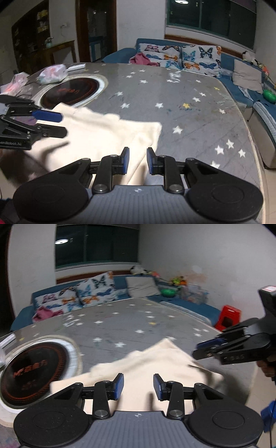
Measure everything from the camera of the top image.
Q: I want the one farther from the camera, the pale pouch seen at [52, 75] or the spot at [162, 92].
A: pale pouch seen at [52, 75]
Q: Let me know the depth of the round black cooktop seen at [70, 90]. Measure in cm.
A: 41.6
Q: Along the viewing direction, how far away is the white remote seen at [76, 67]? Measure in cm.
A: 59.0
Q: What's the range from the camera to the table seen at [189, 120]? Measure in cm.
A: 28.5
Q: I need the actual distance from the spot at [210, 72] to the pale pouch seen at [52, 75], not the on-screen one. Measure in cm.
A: 181.9
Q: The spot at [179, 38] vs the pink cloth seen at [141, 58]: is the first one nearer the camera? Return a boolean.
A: False
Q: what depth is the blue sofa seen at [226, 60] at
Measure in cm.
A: 144.6
